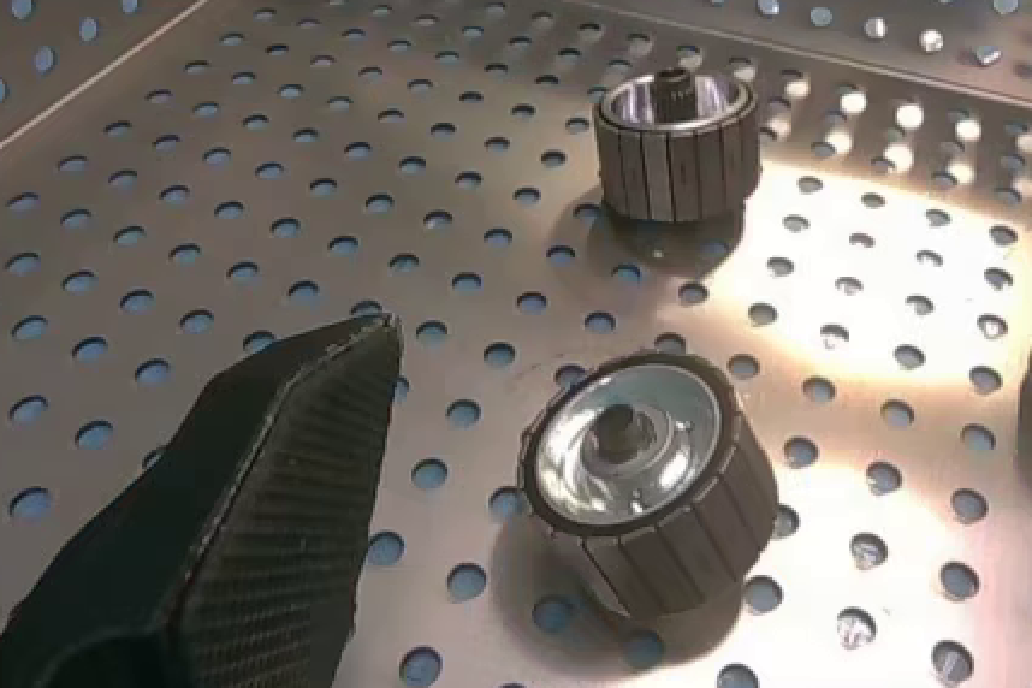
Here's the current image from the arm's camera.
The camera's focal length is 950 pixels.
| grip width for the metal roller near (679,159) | 3 cm |
